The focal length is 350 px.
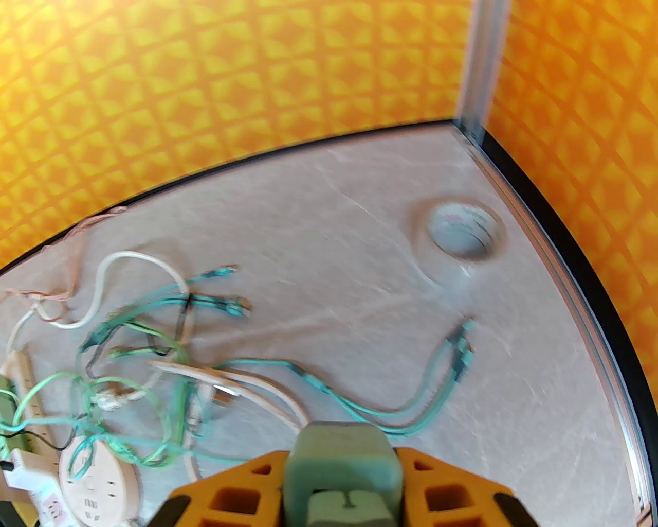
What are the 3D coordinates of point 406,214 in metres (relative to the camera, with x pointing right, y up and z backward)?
(0.089, 0.076, -0.386)

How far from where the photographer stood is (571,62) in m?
0.250

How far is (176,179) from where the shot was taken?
1.529 ft

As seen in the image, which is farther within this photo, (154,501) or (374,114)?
(374,114)

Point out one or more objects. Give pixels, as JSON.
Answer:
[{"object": "cables", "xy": [154, 329]}]

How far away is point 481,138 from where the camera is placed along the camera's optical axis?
19.78 inches

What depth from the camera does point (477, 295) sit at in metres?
0.326

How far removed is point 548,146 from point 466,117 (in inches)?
6.57

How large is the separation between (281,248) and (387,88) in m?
0.283

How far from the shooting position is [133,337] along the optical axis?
0.327 meters

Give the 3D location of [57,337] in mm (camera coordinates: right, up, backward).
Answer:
(-354, -74, -331)

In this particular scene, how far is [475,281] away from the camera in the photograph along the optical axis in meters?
0.328

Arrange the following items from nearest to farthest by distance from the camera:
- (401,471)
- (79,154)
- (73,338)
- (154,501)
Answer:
(401,471)
(154,501)
(73,338)
(79,154)

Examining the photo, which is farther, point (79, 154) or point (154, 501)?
point (79, 154)

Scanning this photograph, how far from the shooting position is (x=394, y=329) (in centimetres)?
31.5

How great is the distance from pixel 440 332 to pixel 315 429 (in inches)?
9.79

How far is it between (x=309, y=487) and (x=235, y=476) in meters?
0.020

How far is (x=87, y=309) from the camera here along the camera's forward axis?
1.150 feet
